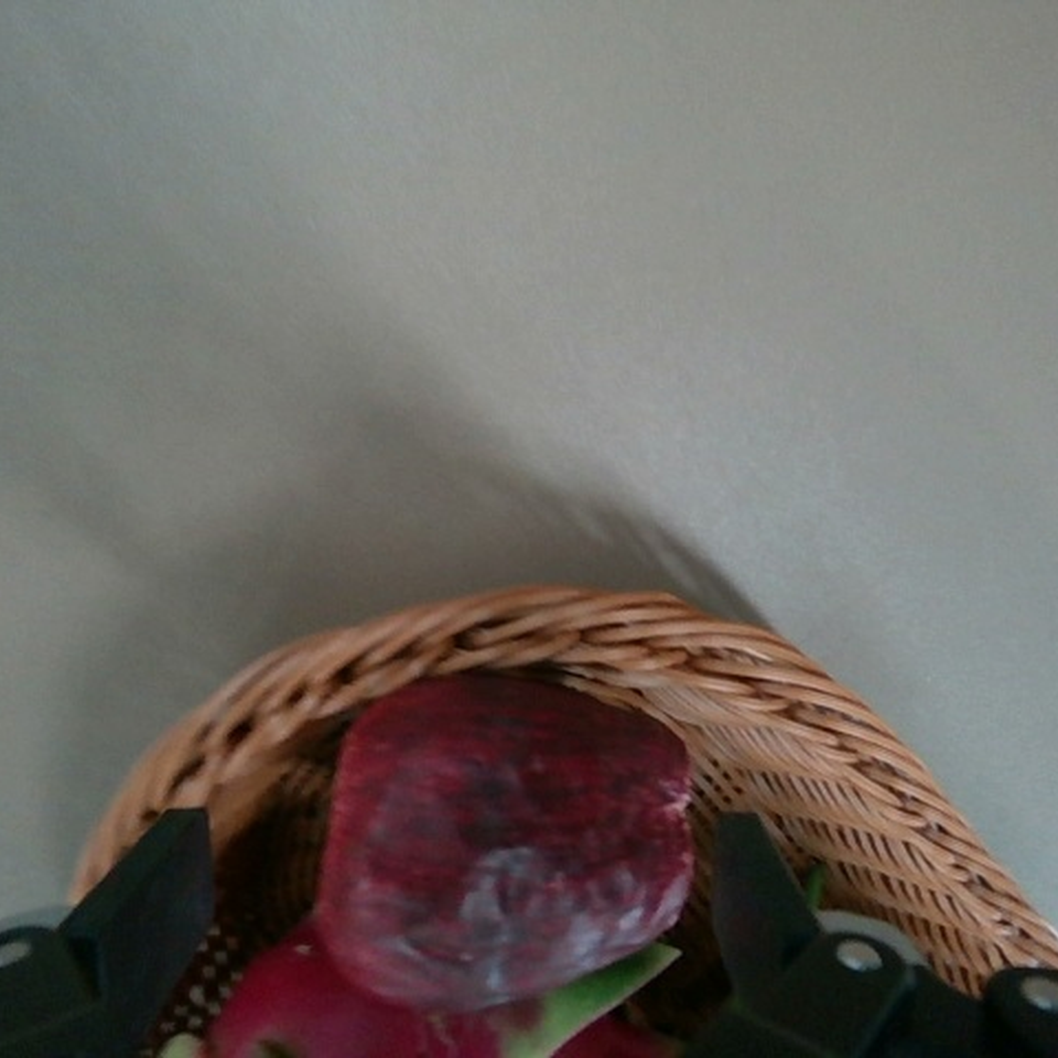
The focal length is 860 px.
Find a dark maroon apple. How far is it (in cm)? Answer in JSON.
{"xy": [505, 854], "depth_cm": 16.1}
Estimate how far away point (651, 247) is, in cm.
23.4
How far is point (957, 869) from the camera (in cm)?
22.2
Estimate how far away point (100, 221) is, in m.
0.219
